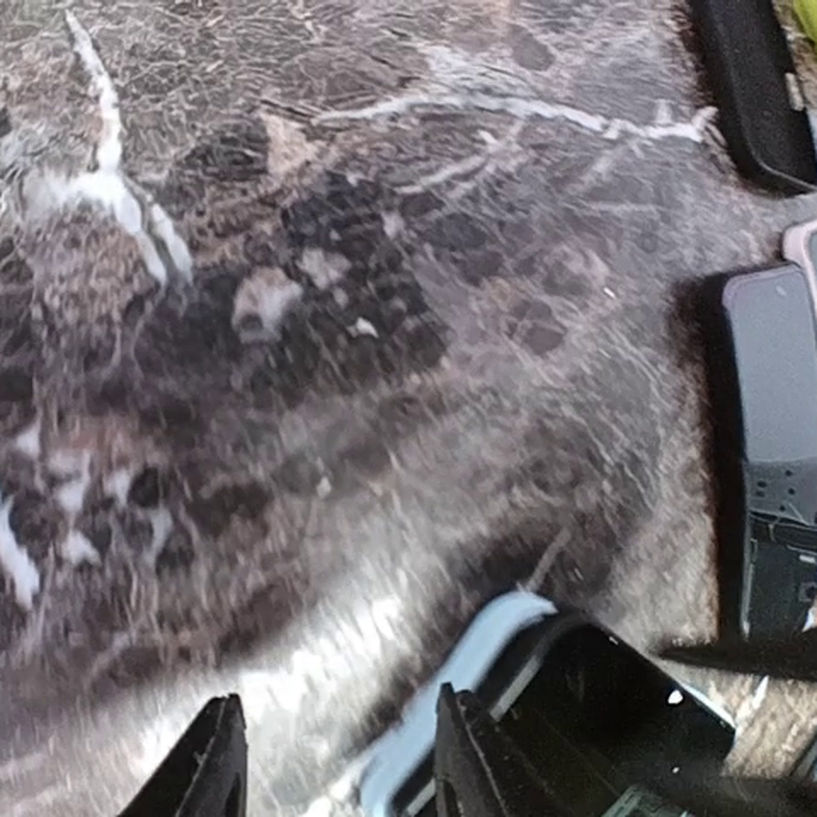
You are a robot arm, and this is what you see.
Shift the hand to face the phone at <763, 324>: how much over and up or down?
14.4 cm right and 4.9 cm up, roughly.
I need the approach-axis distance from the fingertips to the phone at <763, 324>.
Looks like 9.4 cm.
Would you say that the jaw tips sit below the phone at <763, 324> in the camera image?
Yes.
